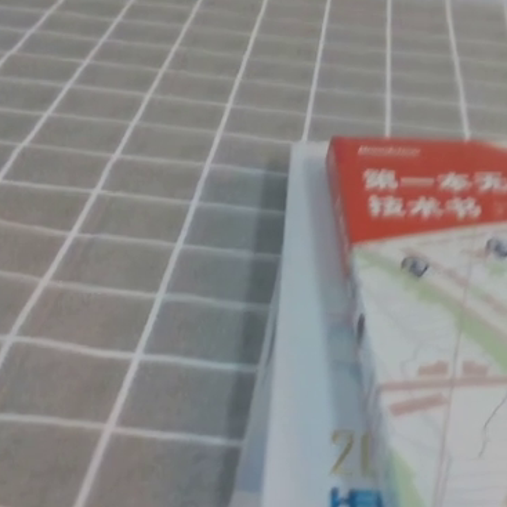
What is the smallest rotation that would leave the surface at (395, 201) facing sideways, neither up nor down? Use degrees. 89 deg
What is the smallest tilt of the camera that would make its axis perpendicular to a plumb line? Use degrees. 34 deg
